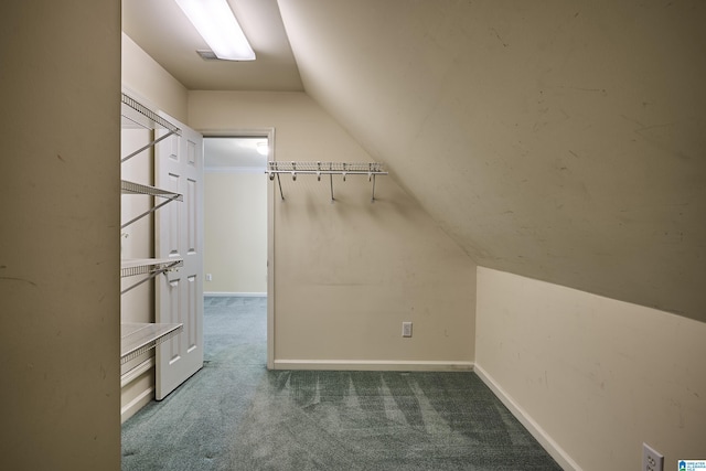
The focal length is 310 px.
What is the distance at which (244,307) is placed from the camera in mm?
4734

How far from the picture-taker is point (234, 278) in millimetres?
5531

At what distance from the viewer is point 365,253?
259 centimetres

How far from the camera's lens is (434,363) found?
2.58 m

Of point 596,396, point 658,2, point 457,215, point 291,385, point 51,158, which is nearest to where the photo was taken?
point 658,2

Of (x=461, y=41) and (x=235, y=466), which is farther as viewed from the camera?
(x=235, y=466)

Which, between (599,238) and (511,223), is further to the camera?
(511,223)

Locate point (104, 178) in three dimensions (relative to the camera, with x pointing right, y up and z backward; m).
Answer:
(-0.64, 0.15, -0.80)

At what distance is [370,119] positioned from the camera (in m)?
1.84

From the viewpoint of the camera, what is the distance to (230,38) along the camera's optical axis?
1789 millimetres

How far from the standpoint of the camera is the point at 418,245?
2.58 m

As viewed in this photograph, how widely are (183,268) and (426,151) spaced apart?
1986mm

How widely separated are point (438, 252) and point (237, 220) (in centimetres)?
408

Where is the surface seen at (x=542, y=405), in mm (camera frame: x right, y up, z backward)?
(1038, -932, -1709)

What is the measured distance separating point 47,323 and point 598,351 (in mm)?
1857

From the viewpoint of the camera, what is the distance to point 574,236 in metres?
1.08

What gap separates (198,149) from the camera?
254 centimetres

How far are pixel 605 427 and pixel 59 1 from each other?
220 cm

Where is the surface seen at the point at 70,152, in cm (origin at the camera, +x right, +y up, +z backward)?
(-64, 19, -70)

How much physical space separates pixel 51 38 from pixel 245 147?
3954mm

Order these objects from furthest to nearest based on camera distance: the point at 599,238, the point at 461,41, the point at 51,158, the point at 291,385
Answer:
the point at 291,385, the point at 599,238, the point at 461,41, the point at 51,158

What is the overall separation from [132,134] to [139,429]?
69.4 inches

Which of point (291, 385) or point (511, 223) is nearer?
point (511, 223)
